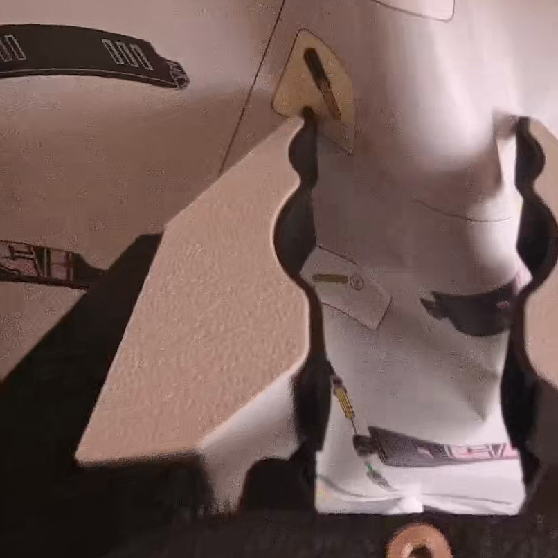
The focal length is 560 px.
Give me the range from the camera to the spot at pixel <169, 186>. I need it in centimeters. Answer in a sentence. The spot at pixel <169, 186> appears at a camera distance of 16.2 centimeters.
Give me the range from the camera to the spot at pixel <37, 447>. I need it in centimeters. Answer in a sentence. The spot at pixel <37, 447> appears at a camera distance of 7.6 centimeters.
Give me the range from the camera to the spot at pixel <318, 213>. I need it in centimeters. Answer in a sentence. The spot at pixel <318, 213> appears at a camera distance of 15.7 centimeters.
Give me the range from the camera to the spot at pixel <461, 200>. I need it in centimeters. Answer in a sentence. The spot at pixel <461, 200> appears at a camera distance of 13.6 centimeters.
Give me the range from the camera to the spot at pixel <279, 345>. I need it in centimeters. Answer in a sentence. The spot at pixel <279, 345> appears at a camera distance of 7.9 centimeters.
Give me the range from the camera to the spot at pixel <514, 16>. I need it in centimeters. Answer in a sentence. The spot at pixel <514, 16> appears at a camera distance of 11.8 centimeters.
